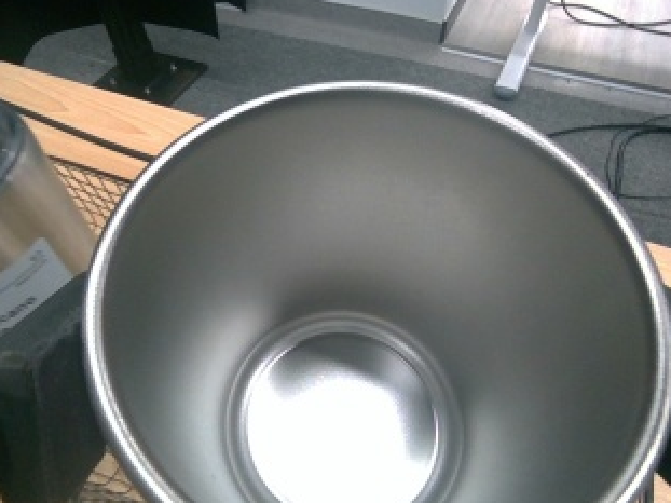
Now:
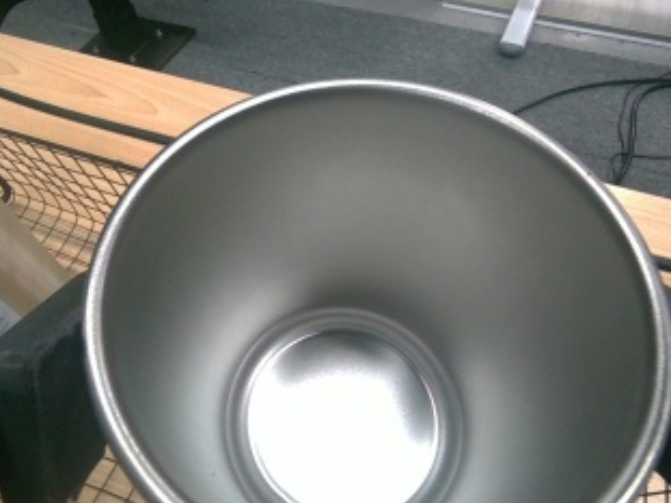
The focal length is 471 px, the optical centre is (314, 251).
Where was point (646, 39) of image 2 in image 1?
[631, 87]
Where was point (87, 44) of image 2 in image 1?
[104, 75]
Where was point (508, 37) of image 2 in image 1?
[502, 81]
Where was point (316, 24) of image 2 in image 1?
[322, 64]
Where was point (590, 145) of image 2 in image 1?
hidden
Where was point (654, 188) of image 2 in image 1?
[640, 227]
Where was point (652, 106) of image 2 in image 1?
[638, 150]
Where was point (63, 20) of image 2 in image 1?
[83, 53]
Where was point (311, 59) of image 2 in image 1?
hidden
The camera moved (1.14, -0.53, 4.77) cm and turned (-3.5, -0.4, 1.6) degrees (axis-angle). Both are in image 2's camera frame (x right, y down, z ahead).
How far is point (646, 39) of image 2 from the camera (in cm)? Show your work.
Match in image 1: (631, 87)
Lens distortion: small
With the camera's turn undone = (631, 87) rotated by (3.5, 0.4, -1.6) degrees = (638, 44)
Parallax in x = 638 − 646 = -8 px, too small to triangulate
Estimated depth ≈ 135.5 cm
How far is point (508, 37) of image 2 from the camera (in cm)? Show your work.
Match in image 1: (502, 81)
Lens distortion: small
With the camera's turn undone = (502, 81) rotated by (3.5, 0.4, -1.6) degrees = (505, 42)
Parallax in y = 42 − 37 = 5 px, too small to triangulate
Estimated depth ≈ 132.5 cm
